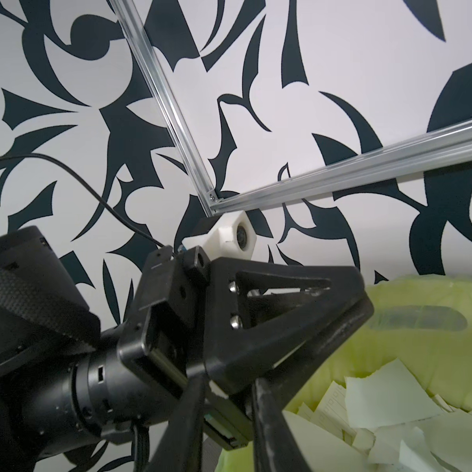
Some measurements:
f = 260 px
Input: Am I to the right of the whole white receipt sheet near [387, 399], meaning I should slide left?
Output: No
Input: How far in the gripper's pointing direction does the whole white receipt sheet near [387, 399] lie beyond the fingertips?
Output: Approx. 111 millimetres
